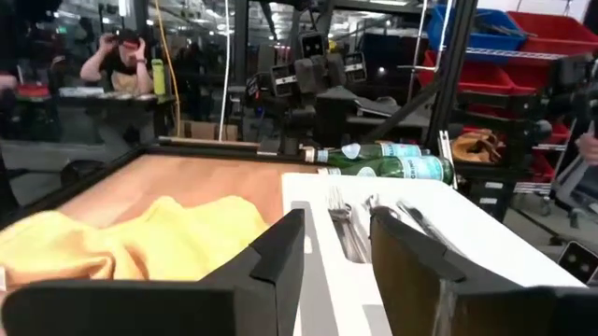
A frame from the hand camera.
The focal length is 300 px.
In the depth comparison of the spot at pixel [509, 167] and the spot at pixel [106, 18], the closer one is the spot at pixel [509, 167].
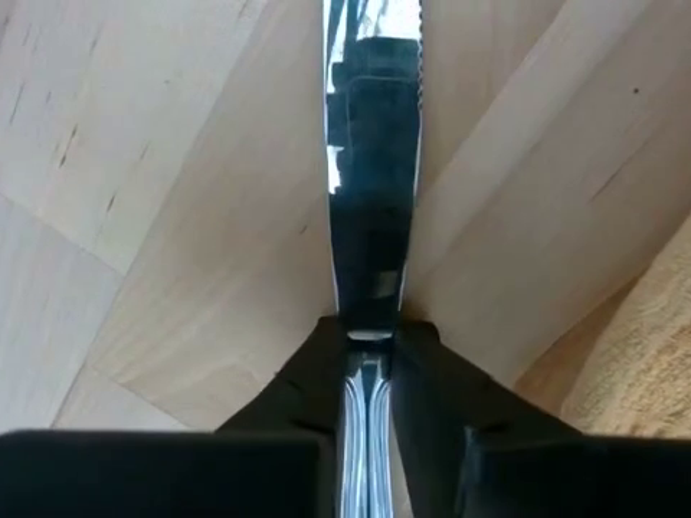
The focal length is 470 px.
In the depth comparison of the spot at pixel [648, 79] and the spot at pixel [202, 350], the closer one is the spot at pixel [648, 79].
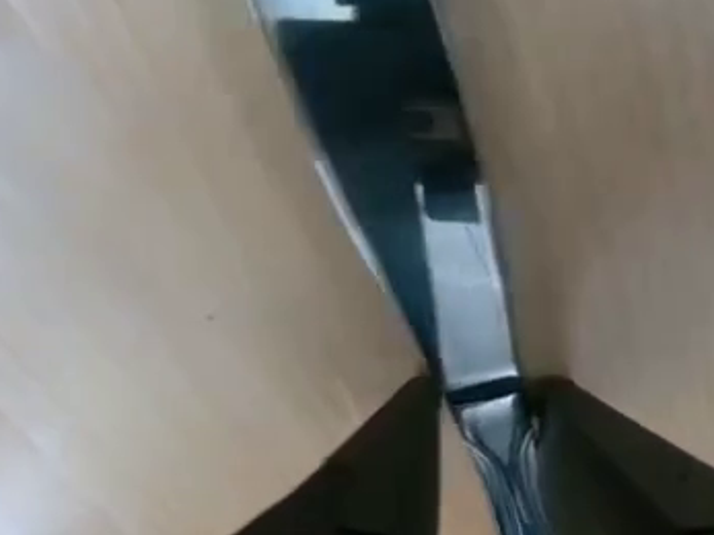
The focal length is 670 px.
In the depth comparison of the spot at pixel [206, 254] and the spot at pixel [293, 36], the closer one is the spot at pixel [293, 36].
